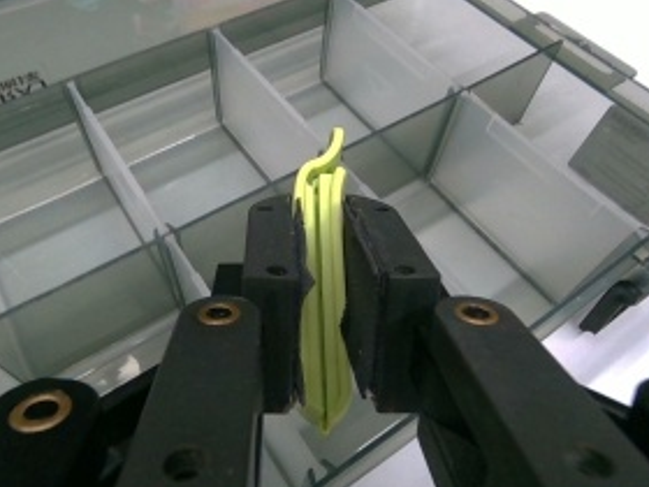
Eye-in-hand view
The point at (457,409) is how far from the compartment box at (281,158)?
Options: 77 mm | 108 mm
108 mm
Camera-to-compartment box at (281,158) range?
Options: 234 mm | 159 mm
159 mm
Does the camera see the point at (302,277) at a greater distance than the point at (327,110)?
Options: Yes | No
No
